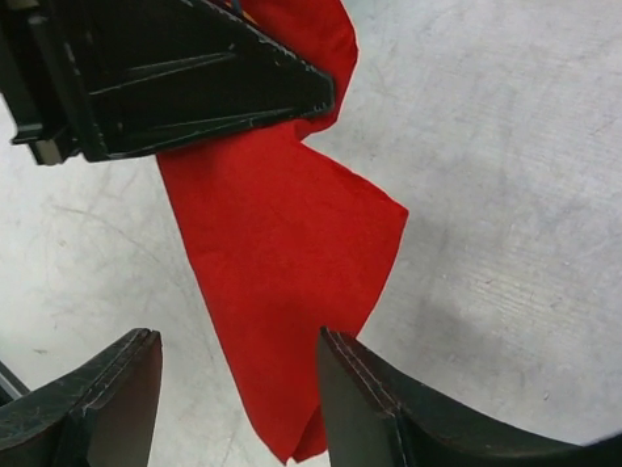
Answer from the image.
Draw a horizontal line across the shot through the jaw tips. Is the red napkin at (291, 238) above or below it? above
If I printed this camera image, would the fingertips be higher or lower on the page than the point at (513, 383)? higher
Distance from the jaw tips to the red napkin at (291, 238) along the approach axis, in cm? 4.4
